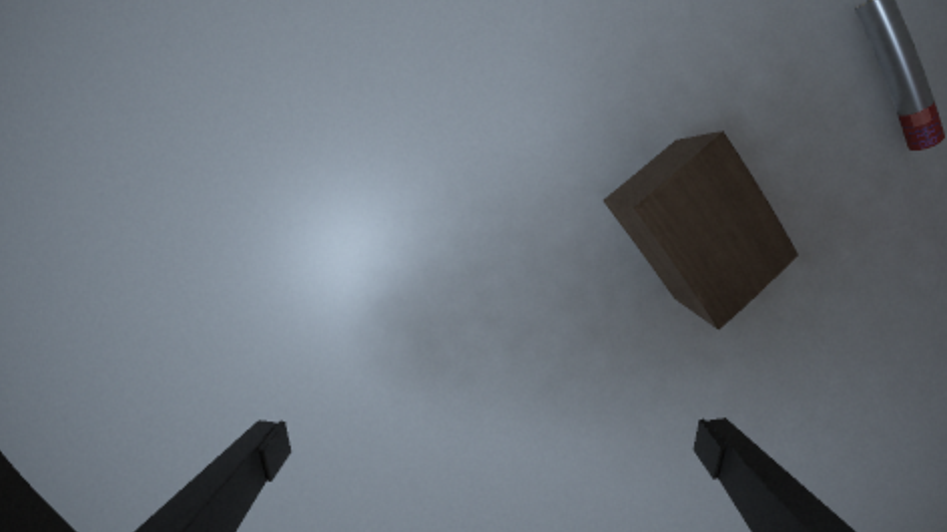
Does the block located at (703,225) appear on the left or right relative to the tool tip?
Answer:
right
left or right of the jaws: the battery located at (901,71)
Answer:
right
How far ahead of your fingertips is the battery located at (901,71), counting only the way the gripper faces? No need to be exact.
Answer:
2 in
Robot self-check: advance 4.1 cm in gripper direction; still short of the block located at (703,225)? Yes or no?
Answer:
no
